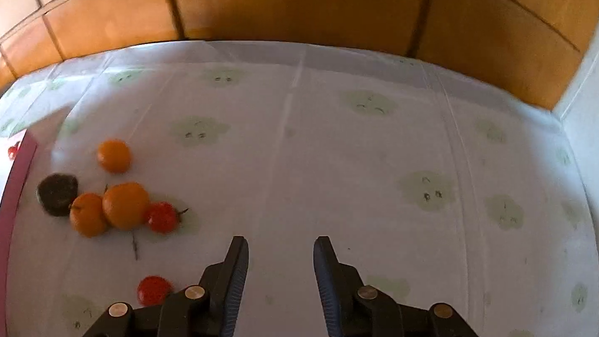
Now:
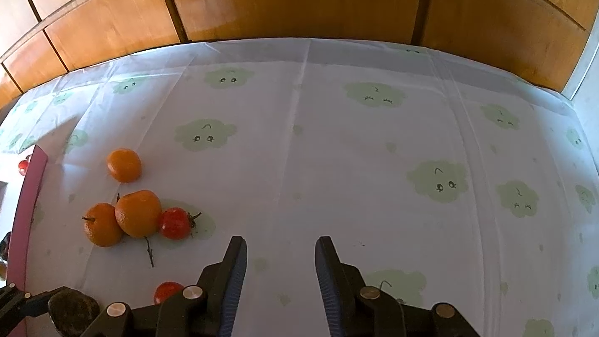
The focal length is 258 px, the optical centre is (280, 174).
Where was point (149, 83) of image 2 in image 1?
[144, 76]
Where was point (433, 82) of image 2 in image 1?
[426, 95]
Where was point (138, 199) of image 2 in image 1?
[127, 191]
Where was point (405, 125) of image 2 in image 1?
[395, 135]
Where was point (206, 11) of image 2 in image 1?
[207, 9]
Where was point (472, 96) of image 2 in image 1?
[463, 110]
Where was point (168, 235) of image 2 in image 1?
[154, 229]
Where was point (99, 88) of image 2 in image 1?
[94, 78]
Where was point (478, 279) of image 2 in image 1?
[463, 288]
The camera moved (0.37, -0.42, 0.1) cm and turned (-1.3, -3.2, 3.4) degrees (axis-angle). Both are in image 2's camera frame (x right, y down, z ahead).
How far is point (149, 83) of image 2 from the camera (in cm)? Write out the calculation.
Match in image 1: (144, 76)
Lens distortion: too large to triangulate
Estimated depth ≈ 31.5 cm
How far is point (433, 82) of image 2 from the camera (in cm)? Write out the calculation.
Match in image 1: (426, 95)
Lens distortion: too large to triangulate
Estimated depth ≈ 26.8 cm
